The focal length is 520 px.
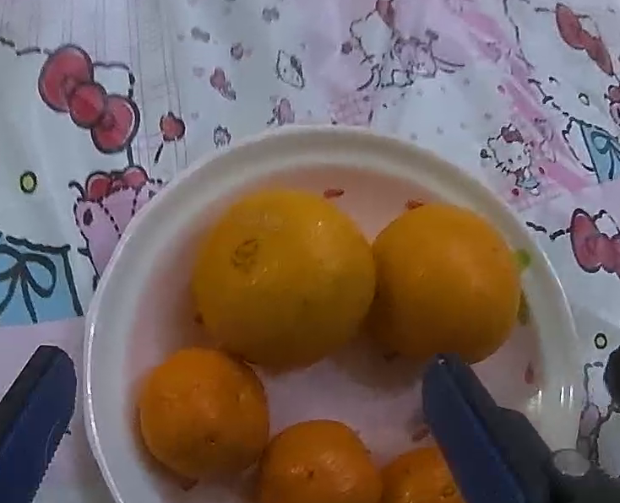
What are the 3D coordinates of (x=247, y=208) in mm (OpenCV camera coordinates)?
(-20, -14, 171)

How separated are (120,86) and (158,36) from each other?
0.032 metres

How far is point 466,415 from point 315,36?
0.665 feet

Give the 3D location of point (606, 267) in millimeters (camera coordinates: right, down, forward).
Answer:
(156, 10, 240)

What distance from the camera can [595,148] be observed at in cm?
27.0

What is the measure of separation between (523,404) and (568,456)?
0.142 meters

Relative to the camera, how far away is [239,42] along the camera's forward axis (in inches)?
8.78

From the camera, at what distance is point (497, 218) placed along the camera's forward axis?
0.224 m

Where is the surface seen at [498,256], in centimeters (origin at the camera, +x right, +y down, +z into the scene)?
(7.0, 0.3, 18.5)

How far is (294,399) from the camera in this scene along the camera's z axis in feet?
0.636

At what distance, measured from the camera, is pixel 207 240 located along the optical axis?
0.174m

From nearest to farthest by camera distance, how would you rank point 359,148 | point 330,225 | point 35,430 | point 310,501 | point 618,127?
point 35,430
point 310,501
point 330,225
point 359,148
point 618,127

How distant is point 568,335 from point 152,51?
22.6 cm

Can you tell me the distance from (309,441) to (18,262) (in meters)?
0.121

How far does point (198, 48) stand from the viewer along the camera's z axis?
21.9 cm

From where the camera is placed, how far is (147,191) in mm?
199

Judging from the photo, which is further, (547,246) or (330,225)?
(547,246)

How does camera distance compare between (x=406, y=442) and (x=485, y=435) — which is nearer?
(x=485, y=435)

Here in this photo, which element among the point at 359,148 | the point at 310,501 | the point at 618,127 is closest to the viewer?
the point at 310,501

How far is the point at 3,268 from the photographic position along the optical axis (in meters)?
0.166

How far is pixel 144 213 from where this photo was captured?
176 mm

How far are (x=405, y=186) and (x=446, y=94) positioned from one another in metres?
0.069

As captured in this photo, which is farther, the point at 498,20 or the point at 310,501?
the point at 498,20
